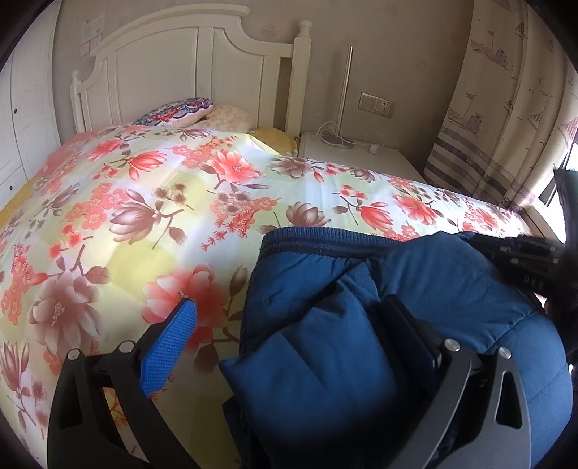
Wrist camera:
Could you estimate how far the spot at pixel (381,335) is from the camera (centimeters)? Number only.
8.7
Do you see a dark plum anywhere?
Nope
